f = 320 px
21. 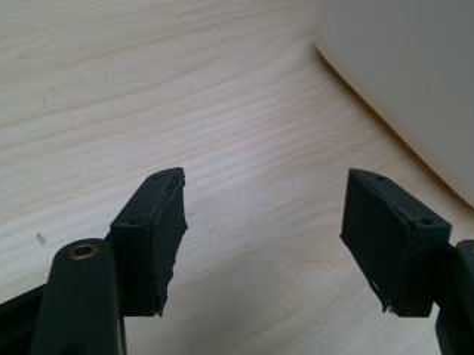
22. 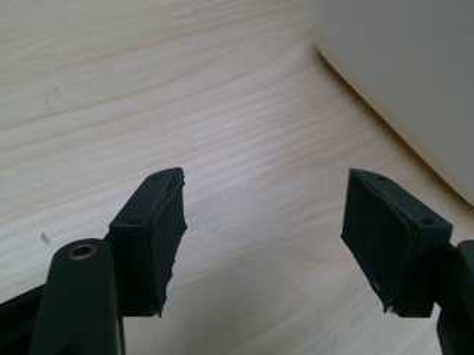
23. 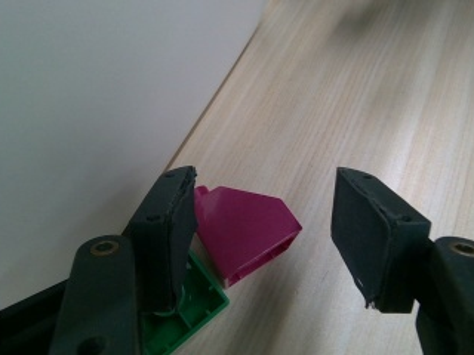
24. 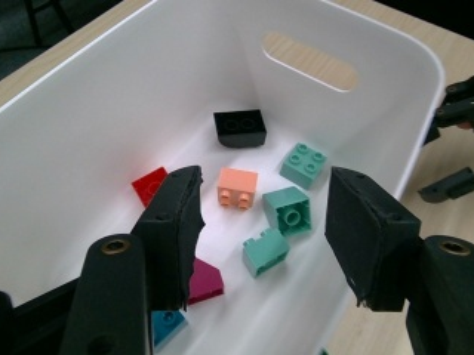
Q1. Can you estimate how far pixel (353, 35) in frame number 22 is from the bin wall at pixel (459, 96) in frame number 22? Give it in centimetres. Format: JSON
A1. {"estimate_cm": 6.2}

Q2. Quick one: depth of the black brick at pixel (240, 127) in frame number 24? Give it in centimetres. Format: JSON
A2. {"estimate_cm": 31.1}

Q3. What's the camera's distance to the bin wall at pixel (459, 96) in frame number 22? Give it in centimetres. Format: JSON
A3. {"estimate_cm": 12.7}

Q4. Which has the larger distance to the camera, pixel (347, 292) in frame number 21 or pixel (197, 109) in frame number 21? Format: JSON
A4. {"estimate": "pixel (197, 109) in frame number 21"}

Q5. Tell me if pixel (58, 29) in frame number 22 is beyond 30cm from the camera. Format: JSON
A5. {"estimate": false}

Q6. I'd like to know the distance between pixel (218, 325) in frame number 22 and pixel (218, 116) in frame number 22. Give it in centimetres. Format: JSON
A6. {"estimate_cm": 10.3}

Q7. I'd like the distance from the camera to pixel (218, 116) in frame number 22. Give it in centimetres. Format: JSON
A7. {"estimate_cm": 17.3}

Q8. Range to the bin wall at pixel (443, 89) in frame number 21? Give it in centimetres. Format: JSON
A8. {"estimate_cm": 13.1}

